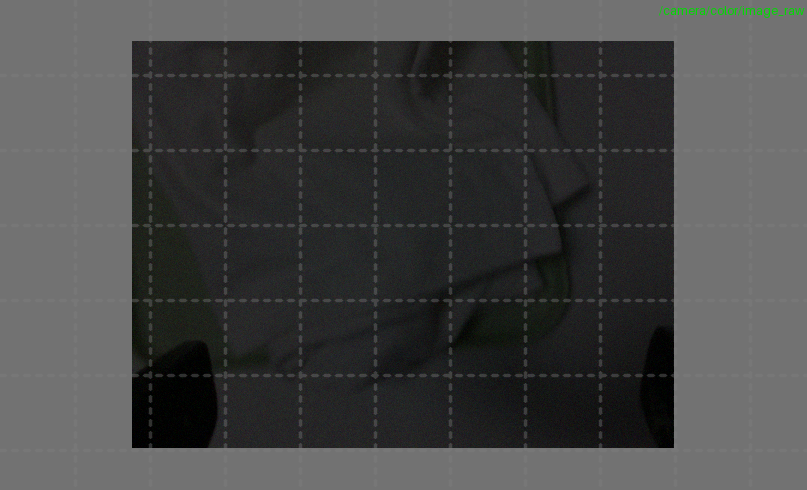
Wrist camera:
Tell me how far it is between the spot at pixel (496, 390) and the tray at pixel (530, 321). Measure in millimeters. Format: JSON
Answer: {"estimate_mm": 46}
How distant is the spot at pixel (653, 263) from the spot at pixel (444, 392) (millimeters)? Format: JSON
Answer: {"estimate_mm": 141}
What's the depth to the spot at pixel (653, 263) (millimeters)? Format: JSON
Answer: {"estimate_mm": 296}
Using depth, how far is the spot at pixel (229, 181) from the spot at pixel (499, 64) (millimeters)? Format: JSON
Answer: {"estimate_mm": 157}
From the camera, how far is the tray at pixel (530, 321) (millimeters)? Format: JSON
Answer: {"estimate_mm": 294}
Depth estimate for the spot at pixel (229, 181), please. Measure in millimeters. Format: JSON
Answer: {"estimate_mm": 260}
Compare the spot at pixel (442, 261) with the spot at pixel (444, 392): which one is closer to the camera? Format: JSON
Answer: {"estimate": "spot at pixel (442, 261)"}
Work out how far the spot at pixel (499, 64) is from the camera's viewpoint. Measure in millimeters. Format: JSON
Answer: {"estimate_mm": 284}
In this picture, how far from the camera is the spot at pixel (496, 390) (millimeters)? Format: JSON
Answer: {"estimate_mm": 302}
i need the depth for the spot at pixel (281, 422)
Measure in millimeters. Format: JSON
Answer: {"estimate_mm": 307}
